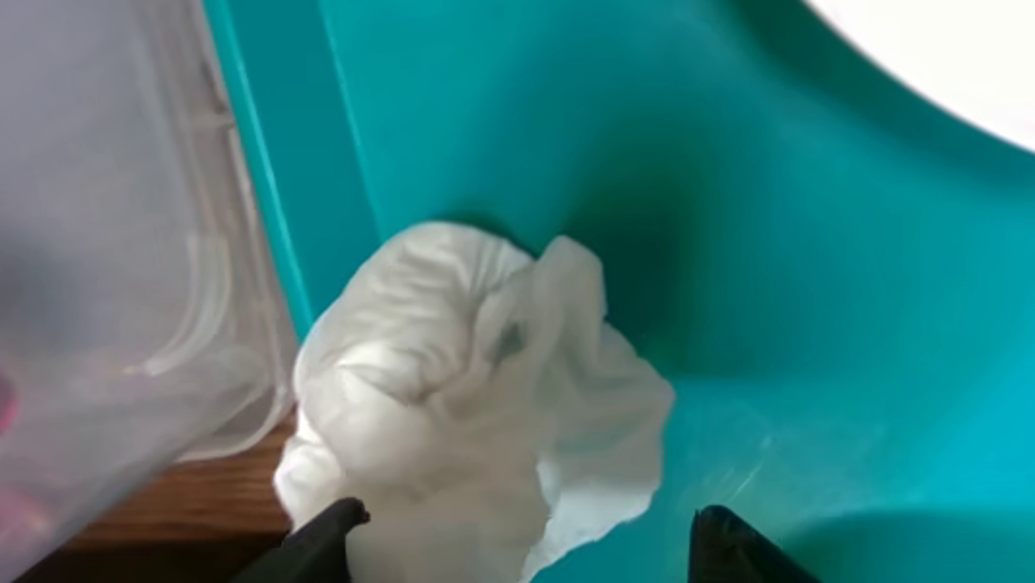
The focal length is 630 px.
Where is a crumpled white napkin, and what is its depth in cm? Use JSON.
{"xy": [476, 405], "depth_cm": 10.5}
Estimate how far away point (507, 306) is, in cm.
11.4
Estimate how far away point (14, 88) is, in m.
0.140
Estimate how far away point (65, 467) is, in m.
0.158
